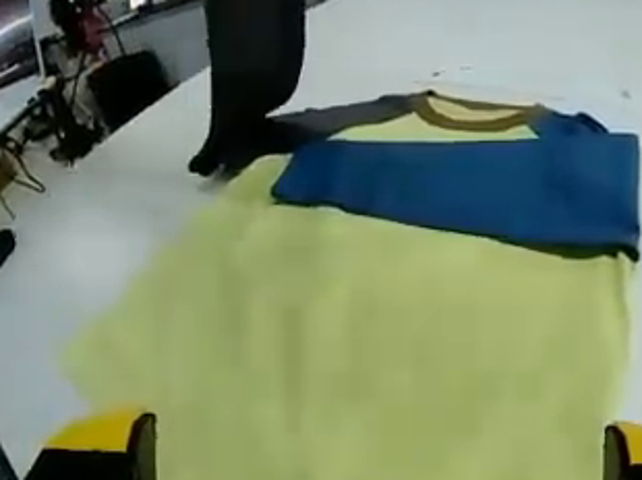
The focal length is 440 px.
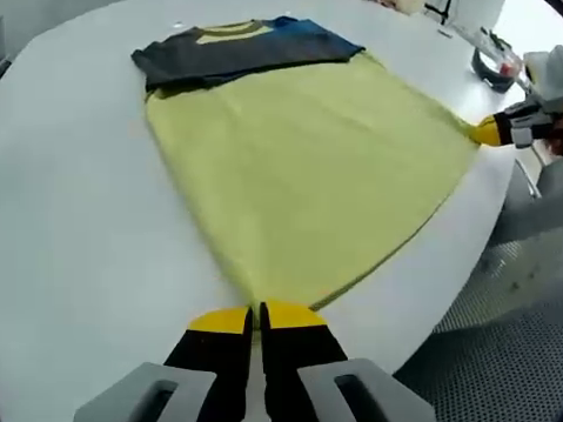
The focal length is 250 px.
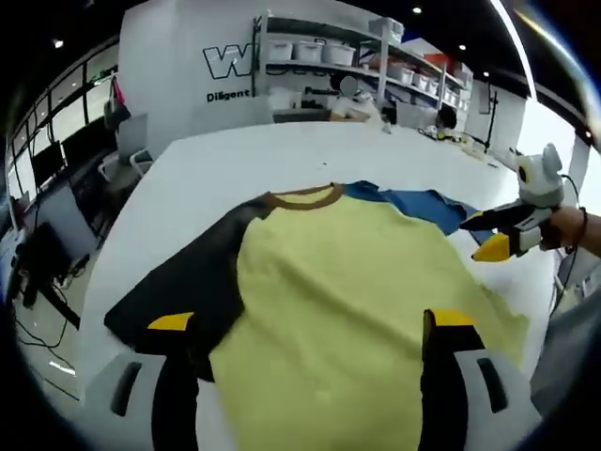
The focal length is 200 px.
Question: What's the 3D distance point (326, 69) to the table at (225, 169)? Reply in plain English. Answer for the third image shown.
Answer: Just about 93.6 in.

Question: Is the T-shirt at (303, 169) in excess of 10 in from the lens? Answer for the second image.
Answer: no

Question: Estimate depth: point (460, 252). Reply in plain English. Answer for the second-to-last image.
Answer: Its depth is about 7.3 in.

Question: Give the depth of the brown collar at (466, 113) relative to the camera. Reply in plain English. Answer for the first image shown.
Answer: It's roughly 16.0 in from the lens.

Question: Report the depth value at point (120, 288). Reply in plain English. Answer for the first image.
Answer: 13.9 in.

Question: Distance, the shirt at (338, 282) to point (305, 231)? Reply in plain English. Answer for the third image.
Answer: Straight line: 3.5 in.

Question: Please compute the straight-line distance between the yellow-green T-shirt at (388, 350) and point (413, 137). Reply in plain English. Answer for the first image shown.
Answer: They're about 8.9 in apart.

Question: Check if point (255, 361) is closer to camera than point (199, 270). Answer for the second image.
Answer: yes

